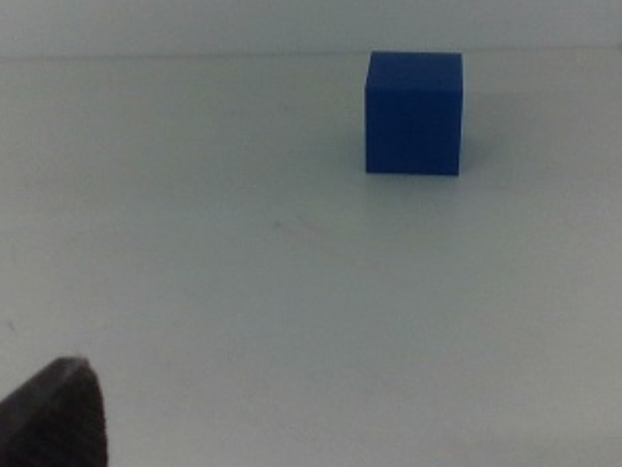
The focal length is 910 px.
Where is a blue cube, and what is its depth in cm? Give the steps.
Position in the image: (413, 111)
Opposite edges: (413, 53), (413, 174)
Apparent span = 174 - 53 = 121 px
Actual span ≈ 6.8 cm
Distance = focal length * actual span / apparent span = 910 * 6.8 / 121 = 51.1 cm
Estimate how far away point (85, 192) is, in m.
0.484
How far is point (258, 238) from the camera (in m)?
0.440
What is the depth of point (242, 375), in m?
0.354
